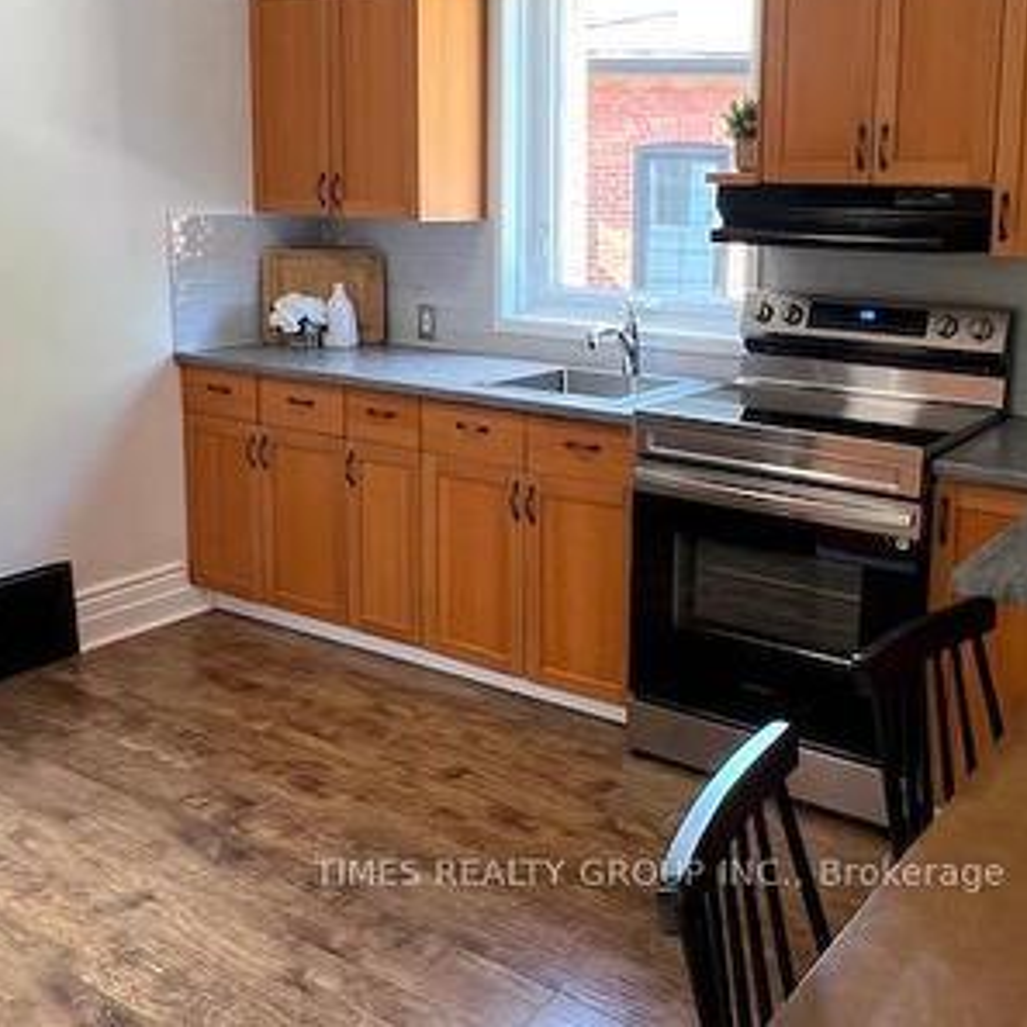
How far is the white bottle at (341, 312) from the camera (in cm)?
426.2
